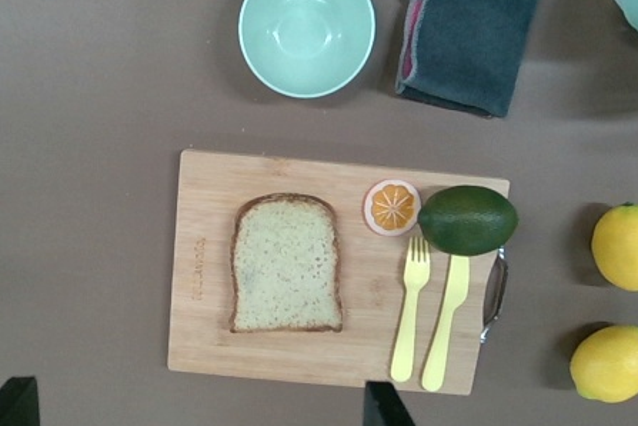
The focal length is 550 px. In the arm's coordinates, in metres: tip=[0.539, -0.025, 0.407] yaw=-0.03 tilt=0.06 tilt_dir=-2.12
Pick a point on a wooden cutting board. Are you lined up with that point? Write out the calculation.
Wooden cutting board: at (219, 183)
Going straight down, the gripper lands at: (240, 186)
Gap right in the picture ~ -0.022 m
Gap up in the picture ~ 0.002 m
Picture right, in the arm's axes = (cos(yaw), sin(yaw)) = (cos(-0.03), sin(-0.03)) = (1.000, -0.030)
Picture up, in the arm's axes = (-sin(yaw), cos(yaw)) = (0.030, 1.000)
Move = gap right * picture right + gap up * picture up = -0.022 * (1.000, -0.030) + 0.002 * (0.030, 1.000) = (-0.022, 0.003) m
New position = tip + move = (0.539, -0.025) + (-0.022, 0.003) = (0.517, -0.022) m
Length of the move = sqrt((-0.022)**2 + 0.003**2) = 0.022 m
Lined up (within 0.02 m)? 0.022 >= 0.02, so no
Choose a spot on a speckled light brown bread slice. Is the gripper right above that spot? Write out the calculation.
Speckled light brown bread slice: at (286, 253)
Going straight down, the gripper lands at: (240, 186)
Gap right in the picture ~ 0.046 m
Gap up in the picture ~ -0.070 m
Picture right, in the arm's axes = (cos(yaw), sin(yaw)) = (cos(-0.03), sin(-0.03)) = (1.000, -0.030)
Picture up, in the arm's axes = (-sin(yaw), cos(yaw)) = (0.030, 1.000)
Move = gap right * picture right + gap up * picture up = 0.046 * (1.000, -0.030) + (-0.070) * (0.030, 1.000) = (0.044, -0.071) m
New position = tip + move = (0.539, -0.025) + (0.044, -0.071) = (0.583, -0.096) m
Length of the move = sqrt(0.044**2 + (-0.071)**2) = 0.084 m
Lined up (within 0.02 m)? 0.084 >= 0.02, so no
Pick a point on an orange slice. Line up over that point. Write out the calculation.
Orange slice: at (393, 200)
Going straight down, the gripper lands at: (240, 186)
Gap right in the picture ~ 0.152 m
Gap up in the picture ~ -0.014 m
Picture right, in the arm's axes = (cos(yaw), sin(yaw)) = (cos(-0.03), sin(-0.03)) = (1.000, -0.030)
Picture up, in the arm's axes = (-sin(yaw), cos(yaw)) = (0.030, 1.000)
Move = gap right * picture right + gap up * picture up = 0.152 * (1.000, -0.030) + (-0.014) * (0.030, 1.000) = (0.152, -0.019) m
New position = tip + move = (0.539, -0.025) + (0.152, -0.019) = (0.691, -0.044) m
Length of the move = sqrt(0.152**2 + (-0.019)**2) = 0.153 m
Lined up already (within 0.02 m)? 0.153 >= 0.02, so no
